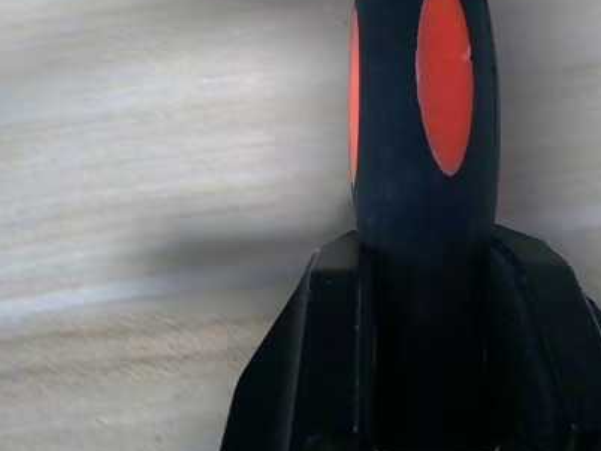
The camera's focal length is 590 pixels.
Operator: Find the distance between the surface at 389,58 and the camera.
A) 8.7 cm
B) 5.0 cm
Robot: A
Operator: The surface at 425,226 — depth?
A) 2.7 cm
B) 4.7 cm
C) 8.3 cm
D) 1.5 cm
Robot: C
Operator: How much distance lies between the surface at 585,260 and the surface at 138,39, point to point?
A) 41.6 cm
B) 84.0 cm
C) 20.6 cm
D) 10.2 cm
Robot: D
